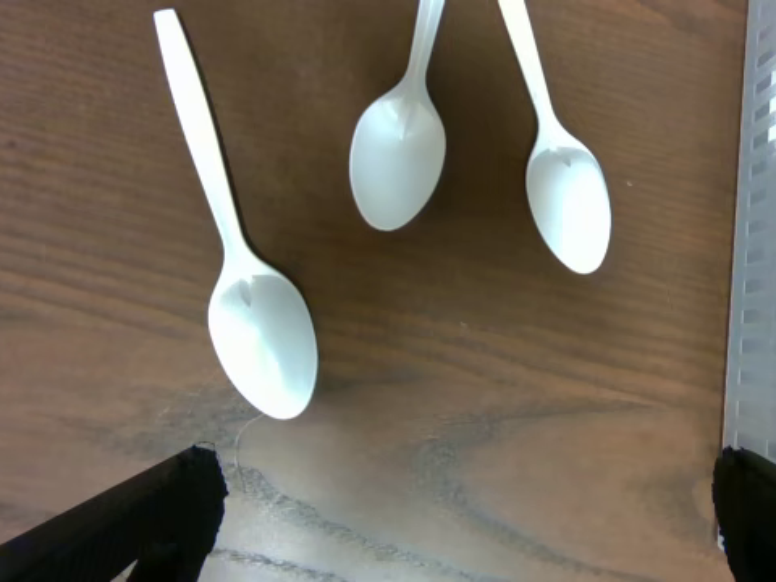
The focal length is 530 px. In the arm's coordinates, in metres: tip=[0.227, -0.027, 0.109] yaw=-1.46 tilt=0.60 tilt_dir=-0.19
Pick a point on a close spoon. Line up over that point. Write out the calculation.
Close spoon: pixel (259, 320)
Where the gripper would land: (400, 407)
Offset right in the image: about -0.056 m
Offset up in the image: about 0.033 m
Image right, in the arm's axes = (cos(yaw), sin(yaw)) = (cos(-1.46), sin(-1.46)) = (0.111, -0.994)
Image up, in the arm's axes = (-sin(yaw), cos(yaw)) = (0.994, 0.111)
Move = offset right * image right + offset up * image up = -0.056 * (0.111, -0.994) + 0.033 * (0.994, 0.111) = (0.027, 0.059) m
Goal = tip + move = (0.227, -0.027) + (0.027, 0.059) = (0.254, 0.032) m
Distance to move = sqrt(0.027^2 + 0.059^2) = 0.065 m
Already lined up (within 0.02 m)? 0.065 >= 0.02, so no
